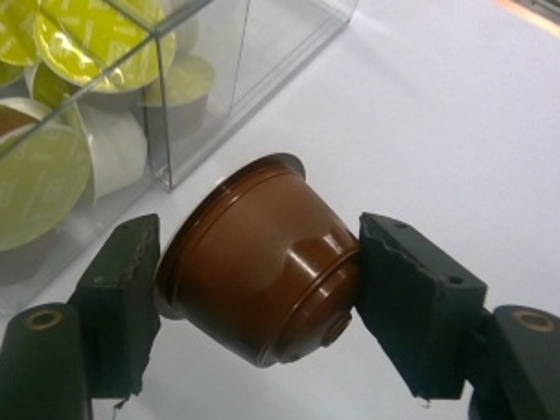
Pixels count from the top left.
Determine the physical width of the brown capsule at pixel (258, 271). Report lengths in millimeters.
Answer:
41 mm.
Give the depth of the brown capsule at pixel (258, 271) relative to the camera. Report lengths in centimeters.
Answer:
8.4 cm.
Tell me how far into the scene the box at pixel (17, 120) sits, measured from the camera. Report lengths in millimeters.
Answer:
130 mm.
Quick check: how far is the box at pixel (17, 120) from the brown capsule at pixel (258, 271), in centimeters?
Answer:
9.8 cm.
